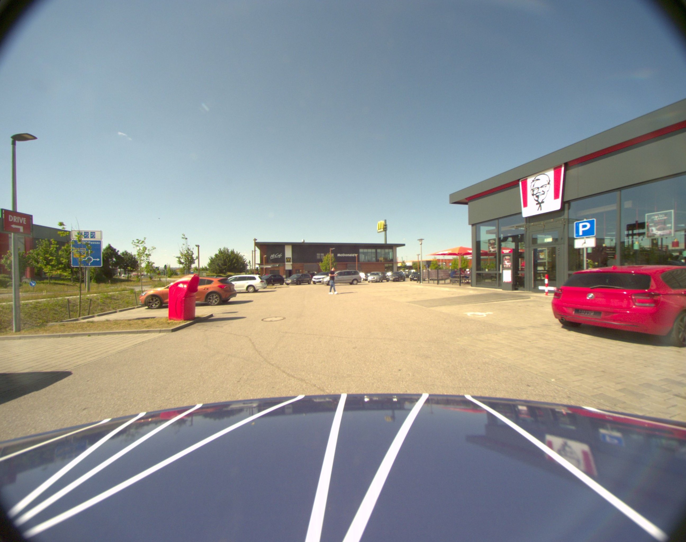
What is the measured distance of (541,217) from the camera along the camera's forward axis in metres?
11.5

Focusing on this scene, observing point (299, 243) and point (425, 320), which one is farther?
point (299, 243)

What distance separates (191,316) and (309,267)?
55.4 m

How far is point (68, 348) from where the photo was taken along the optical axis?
19.6ft

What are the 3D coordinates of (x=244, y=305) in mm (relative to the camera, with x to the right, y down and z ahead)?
(-5288, 1671, 12765)

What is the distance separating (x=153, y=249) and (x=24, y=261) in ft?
128

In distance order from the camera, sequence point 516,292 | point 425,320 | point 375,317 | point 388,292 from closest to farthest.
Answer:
point 425,320
point 375,317
point 516,292
point 388,292

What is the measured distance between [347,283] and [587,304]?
2338 centimetres

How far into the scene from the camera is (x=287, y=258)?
205 feet

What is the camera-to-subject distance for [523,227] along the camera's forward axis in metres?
11.5

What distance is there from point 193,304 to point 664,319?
11.1 meters

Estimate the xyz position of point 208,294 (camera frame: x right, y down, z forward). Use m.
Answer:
(-6.72, 1.03, 11.89)

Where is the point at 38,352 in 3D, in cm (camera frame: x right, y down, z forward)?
(-719, 186, 567)

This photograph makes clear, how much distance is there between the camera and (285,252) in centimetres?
6254

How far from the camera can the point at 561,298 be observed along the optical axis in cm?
544

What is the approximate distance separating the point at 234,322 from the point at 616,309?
9.74 m

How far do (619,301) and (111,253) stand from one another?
81682 millimetres

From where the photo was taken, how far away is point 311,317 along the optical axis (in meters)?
8.77

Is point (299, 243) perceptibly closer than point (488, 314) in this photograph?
No

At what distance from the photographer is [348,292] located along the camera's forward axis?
1753cm

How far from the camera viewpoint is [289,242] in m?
61.0

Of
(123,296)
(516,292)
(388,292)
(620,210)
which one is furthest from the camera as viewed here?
(123,296)

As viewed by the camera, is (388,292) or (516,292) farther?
(388,292)
